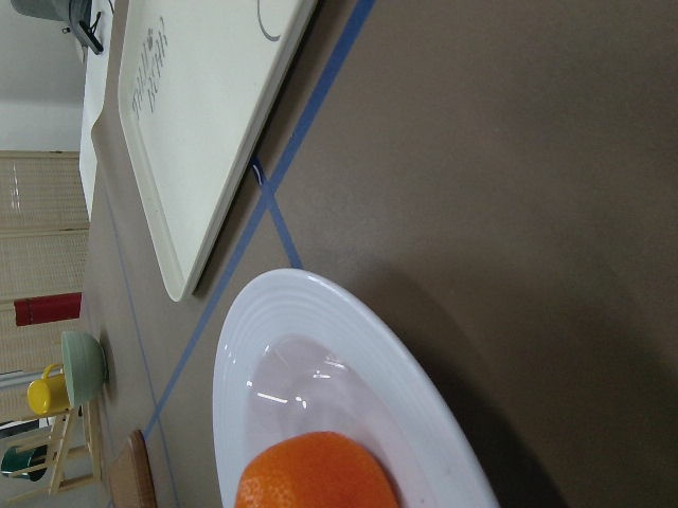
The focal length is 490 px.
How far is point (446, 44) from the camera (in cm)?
16.6
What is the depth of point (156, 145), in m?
0.46
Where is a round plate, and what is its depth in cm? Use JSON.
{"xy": [309, 362], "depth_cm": 22.0}
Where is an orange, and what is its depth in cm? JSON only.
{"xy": [316, 470], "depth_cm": 18.1}
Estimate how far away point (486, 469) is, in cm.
16.9
